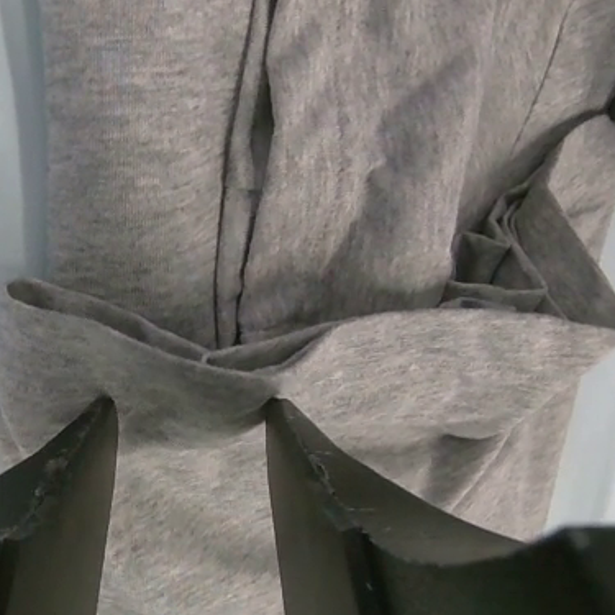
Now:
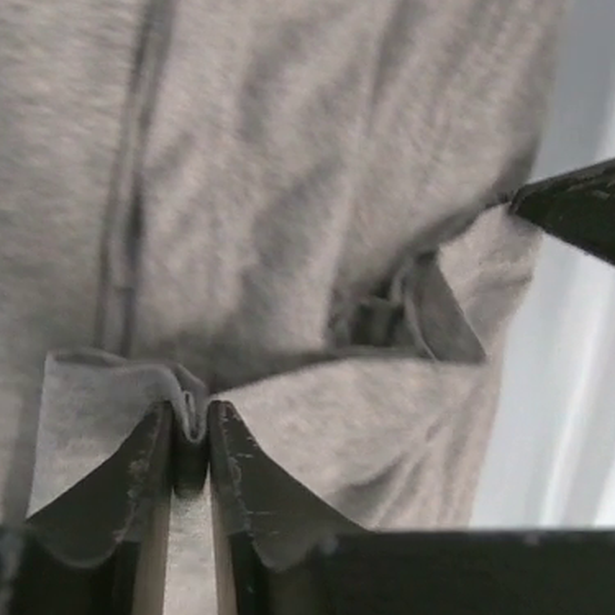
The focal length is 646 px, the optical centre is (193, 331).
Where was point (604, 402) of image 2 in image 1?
out of view
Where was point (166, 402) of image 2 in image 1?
moved
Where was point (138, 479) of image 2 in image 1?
on the gripper
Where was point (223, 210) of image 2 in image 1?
[352, 107]
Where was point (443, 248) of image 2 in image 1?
[553, 174]
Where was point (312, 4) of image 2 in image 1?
out of view
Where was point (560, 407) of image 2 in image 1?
out of view
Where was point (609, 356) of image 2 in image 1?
out of view
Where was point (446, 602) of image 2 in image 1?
on the gripper
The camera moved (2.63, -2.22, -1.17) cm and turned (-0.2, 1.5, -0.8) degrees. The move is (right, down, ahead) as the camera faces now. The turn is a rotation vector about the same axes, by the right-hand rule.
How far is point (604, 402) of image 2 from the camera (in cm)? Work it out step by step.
Match in image 1: out of view, so can't triangulate
Depth ≈ 45.2 cm
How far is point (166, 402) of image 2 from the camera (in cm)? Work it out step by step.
Match in image 1: it moved, so can't triangulate
Depth ≈ 14.7 cm
